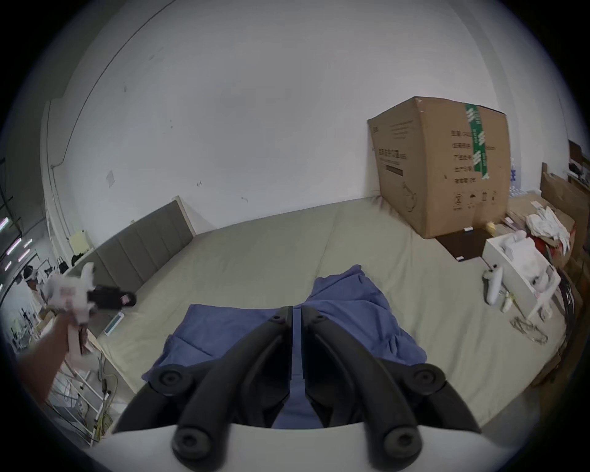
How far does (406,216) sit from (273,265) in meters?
0.625

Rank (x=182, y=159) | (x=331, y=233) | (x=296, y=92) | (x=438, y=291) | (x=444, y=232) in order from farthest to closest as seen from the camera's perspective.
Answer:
(x=182, y=159), (x=296, y=92), (x=331, y=233), (x=444, y=232), (x=438, y=291)

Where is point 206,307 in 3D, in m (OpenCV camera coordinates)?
(-0.298, 0.238, 0.506)

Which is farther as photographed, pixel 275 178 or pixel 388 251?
pixel 275 178

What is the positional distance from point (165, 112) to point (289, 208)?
52.31 inches

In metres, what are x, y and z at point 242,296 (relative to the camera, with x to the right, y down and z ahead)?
(-0.168, 0.196, 0.527)

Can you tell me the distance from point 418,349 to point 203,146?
4.906ft

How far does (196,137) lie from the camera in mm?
1015

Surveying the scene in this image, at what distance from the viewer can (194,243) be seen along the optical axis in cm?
118.5

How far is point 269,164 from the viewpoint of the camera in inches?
42.33

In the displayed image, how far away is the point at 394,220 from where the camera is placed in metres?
0.713

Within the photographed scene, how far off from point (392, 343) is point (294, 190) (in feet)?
3.391

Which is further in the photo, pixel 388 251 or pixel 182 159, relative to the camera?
pixel 182 159

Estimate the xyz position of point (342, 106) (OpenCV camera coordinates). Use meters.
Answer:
(0.285, -0.783, 0.840)

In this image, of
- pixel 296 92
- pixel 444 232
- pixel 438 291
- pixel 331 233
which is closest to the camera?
pixel 438 291

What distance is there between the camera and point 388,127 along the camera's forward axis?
626 mm

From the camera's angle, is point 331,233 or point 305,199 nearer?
point 331,233

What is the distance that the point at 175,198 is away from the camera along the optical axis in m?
1.230

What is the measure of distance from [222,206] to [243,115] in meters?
0.692

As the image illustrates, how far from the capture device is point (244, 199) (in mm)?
1213

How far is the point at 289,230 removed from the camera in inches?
35.84

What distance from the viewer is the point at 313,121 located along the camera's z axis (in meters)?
0.912

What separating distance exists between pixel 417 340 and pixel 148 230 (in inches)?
56.63
